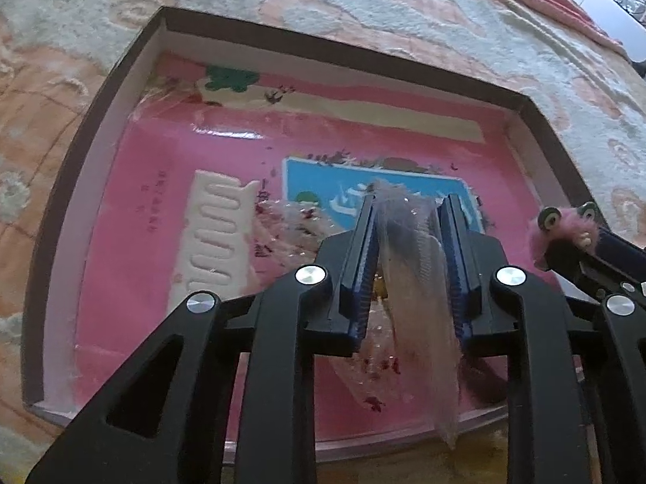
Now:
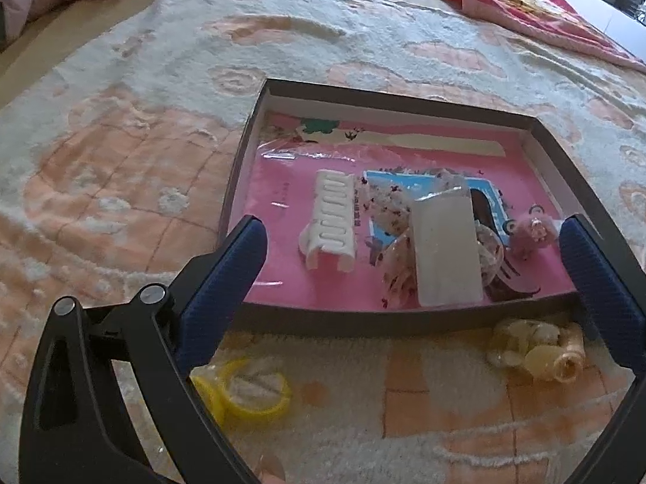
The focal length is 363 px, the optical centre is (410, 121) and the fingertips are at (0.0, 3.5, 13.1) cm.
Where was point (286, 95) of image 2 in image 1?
[189, 31]
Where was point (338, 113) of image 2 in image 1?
[261, 63]
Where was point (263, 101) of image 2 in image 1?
[153, 38]
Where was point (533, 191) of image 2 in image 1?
[518, 198]
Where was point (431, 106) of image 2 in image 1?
[391, 64]
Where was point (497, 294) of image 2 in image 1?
[475, 381]
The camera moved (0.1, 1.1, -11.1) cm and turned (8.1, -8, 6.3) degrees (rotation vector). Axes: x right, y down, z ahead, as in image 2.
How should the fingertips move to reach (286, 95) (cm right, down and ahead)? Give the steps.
Same point in image 1: (189, 31)
Lens distortion: too large to triangulate
Depth by eye ≈ 32.9 cm
Right of the camera ≈ -11.8 cm
Down from the camera ≈ -2.5 cm
From the fingertips = (right, down, depth) - fingertips = (-11.8, -2.5, 32.9) - (0.0, 3.5, 13.1) = (-11.8, -6.0, 19.8) cm
Between the fingers? no
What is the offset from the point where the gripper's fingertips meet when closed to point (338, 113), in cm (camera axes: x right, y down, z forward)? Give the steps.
Same point in image 1: (261, 63)
Lens distortion: too large to triangulate
Depth by eye ≈ 35.1 cm
Right of the camera = (x - centre x) * depth / focal length = (338 - 410) * 35.1 / 363 = -7.0 cm
Down from the camera = (y - centre y) * depth / focal length = (113 - 121) * 35.1 / 363 = -0.8 cm
From the fingertips = (right, down, depth) - fingertips = (-7.0, -0.8, 35.1) - (0.0, 3.5, 13.1) = (-7.0, -4.3, 22.0) cm
Between the fingers? no
